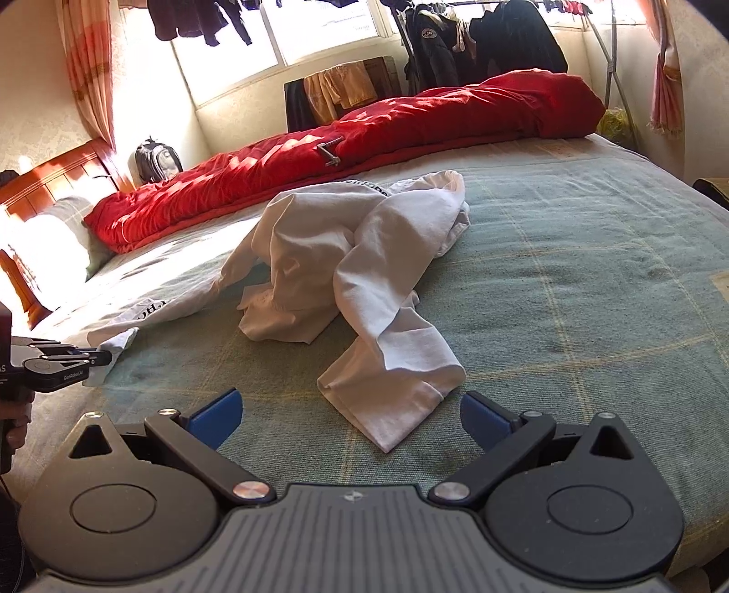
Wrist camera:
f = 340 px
Input: Camera-to-spot at (579, 204) range in m? No need to be exact.
Output: 0.38
Input: What's the distance to the spot at (385, 92) from the camera position in m? No need to be exact.
Output: 1.56
Input: At what distance from the camera does the spot at (432, 211) appear in m? No need to be exact.
Output: 0.33
Input: Tell me the distance between the camera and the spot at (490, 65). Measure in m. No need to be exact.
Output: 1.61
